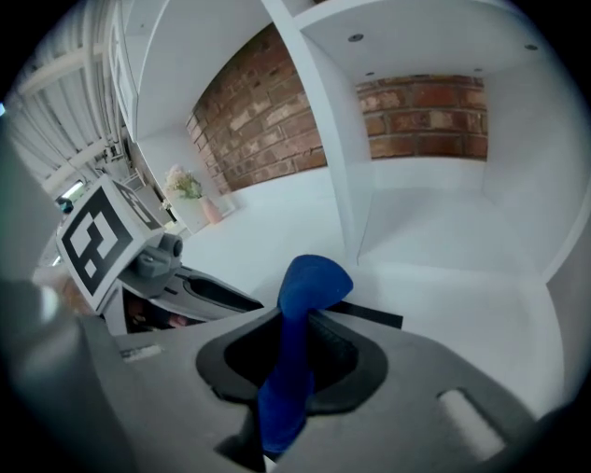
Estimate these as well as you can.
(1) For this image, determine the depth of the point near (309, 279). Give it in cm. No need to be exact.
Solution: 11cm
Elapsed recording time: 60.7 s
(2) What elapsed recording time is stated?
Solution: 60.7 seconds
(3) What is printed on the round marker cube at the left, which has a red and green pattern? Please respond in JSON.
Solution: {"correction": "The marker at the left has flat, square faces, and its pattern is black and white rather than red and green."}
(4) Estimate the distance from the camera to the spot at (201, 326). Give it in cm. No need to be exact.
Solution: 6cm
(5) What is the distance between the spot at (376, 242) and the spot at (346, 189), measured point to point, in cm? No need to be exact.
Solution: 10cm
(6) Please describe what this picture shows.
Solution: A wide-angle view from a gripper shows a blue object at its jaws, with white shelving, exposed brick and a vase of flowers beyond.
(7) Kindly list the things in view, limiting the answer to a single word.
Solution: Shelves
(8) Estimate the distance from the camera to the spot at (391, 318). Give it in cm. No need to be exact.
Solution: 10cm
